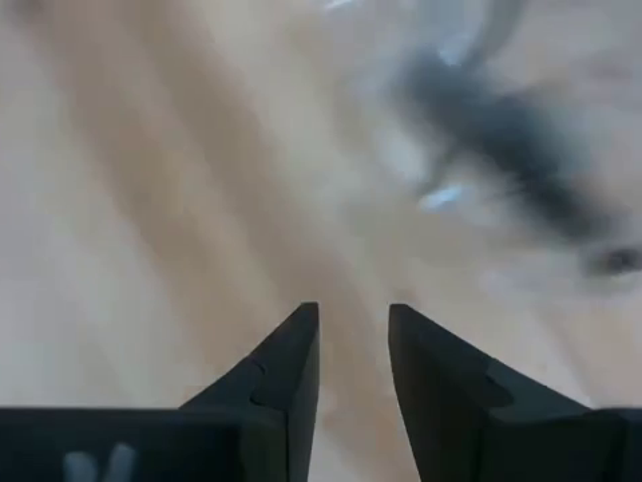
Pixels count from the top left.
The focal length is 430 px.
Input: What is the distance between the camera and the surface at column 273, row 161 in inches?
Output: The camera is 8.8 inches from the surface at column 273, row 161.
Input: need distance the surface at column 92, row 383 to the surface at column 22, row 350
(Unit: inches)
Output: Somewhere around 1.6 inches.
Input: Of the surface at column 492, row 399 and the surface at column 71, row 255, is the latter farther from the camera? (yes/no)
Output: Yes
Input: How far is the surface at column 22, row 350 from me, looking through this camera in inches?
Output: The depth is 8.3 inches.
